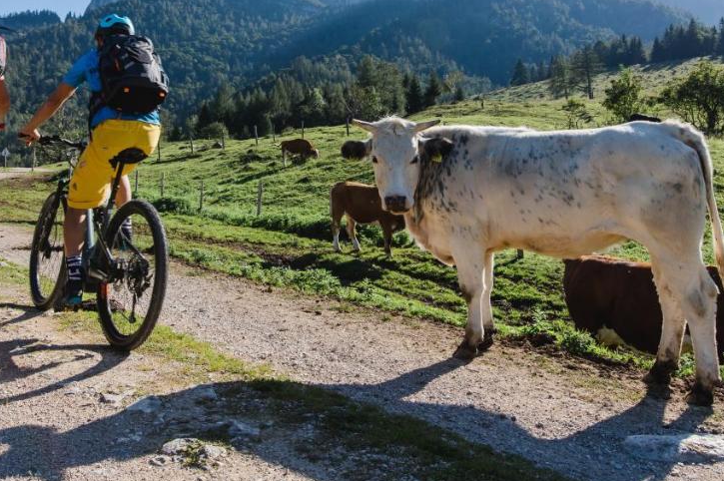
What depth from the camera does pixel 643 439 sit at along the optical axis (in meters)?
5.09

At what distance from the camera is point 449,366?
6.63 meters

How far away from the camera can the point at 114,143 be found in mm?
5119

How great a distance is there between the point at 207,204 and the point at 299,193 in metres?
4.51

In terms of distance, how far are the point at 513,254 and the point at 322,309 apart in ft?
26.7

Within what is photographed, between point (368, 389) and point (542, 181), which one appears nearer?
point (368, 389)

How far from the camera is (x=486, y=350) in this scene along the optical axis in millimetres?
7337

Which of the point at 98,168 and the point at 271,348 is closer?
the point at 98,168

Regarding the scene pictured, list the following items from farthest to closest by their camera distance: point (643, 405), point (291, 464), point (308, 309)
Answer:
1. point (308, 309)
2. point (643, 405)
3. point (291, 464)

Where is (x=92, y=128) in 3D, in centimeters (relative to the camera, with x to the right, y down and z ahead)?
(-241, -100, 527)

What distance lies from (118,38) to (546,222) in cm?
458

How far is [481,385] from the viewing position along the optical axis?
6094 millimetres

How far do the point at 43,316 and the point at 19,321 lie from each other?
30 centimetres

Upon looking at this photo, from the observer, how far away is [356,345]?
7.18 m

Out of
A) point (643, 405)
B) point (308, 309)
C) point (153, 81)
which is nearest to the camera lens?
point (153, 81)

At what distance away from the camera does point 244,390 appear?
16.5 feet

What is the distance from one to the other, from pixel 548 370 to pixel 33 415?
4.87 metres

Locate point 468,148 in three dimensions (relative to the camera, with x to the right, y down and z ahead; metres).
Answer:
(1.20, -1.08, 7.25)

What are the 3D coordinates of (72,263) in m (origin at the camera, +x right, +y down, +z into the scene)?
(-2.62, 0.21, 5.45)

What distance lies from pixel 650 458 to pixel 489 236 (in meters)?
2.87

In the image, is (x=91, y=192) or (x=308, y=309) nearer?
(x=91, y=192)

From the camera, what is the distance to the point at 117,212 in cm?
544

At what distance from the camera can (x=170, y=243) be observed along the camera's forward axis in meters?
15.9
